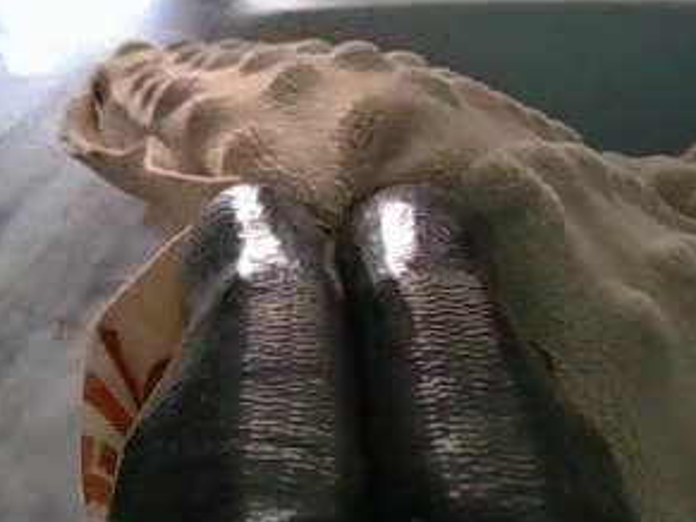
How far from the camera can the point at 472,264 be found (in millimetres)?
80

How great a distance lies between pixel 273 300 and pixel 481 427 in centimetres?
1.8

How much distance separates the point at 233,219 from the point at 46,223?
1108 millimetres

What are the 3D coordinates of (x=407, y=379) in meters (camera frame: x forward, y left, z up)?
(0.066, -0.004, -0.008)

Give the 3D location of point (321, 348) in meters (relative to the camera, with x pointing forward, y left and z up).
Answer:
(0.068, 0.002, -0.006)

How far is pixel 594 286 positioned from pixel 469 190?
0.016 meters

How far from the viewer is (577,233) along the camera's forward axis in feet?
0.355

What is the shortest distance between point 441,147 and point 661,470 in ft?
0.132

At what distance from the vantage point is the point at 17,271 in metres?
1.082

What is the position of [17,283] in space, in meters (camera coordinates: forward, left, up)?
(1.069, 0.367, -0.026)

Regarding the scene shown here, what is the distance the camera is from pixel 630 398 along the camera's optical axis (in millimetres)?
96

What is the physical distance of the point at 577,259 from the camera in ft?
0.340

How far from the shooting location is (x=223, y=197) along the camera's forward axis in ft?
0.292

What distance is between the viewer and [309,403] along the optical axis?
63mm

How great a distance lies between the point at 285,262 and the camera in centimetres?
7.7

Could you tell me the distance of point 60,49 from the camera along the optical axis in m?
1.362
